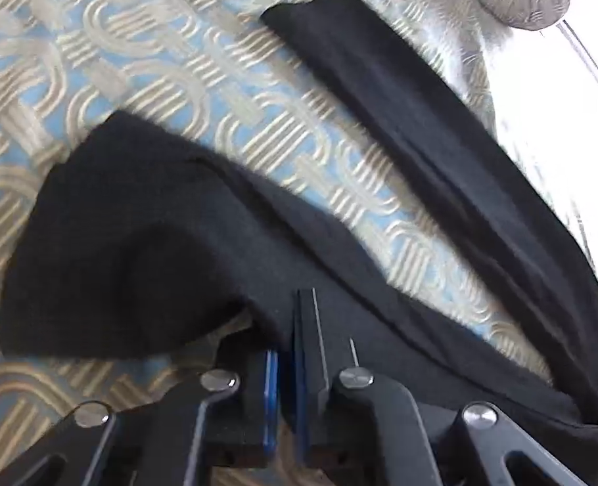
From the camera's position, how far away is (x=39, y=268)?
151mm

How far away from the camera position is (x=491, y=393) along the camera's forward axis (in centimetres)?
26.2

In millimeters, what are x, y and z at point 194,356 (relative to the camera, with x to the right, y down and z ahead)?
(-47, 52, 175)

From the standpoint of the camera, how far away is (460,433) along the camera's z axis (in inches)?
2.58

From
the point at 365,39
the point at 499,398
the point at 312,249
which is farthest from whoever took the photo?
the point at 365,39

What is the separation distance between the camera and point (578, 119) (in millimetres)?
739

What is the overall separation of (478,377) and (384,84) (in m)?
0.258

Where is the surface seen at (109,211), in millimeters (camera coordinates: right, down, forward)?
(-85, -13, 168)

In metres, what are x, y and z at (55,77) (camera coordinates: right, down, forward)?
(-0.135, -0.089, 0.181)

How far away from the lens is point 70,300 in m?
0.155

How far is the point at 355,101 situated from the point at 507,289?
212 millimetres

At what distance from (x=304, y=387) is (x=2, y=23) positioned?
25.4 cm

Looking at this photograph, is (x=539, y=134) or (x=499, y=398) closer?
(x=499, y=398)

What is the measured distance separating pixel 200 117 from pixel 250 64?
0.223 ft

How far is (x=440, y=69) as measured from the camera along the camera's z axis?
1.387ft

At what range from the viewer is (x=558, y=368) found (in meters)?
0.335

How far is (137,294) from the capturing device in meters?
0.164

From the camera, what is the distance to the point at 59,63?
0.604 ft

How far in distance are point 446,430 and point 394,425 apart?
0.014 m

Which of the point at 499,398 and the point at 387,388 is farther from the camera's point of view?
the point at 499,398

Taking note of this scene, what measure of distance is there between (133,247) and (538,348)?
1.186 ft

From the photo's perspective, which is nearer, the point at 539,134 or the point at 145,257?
the point at 145,257

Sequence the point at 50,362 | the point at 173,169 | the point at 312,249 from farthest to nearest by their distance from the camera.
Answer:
1. the point at 312,249
2. the point at 173,169
3. the point at 50,362
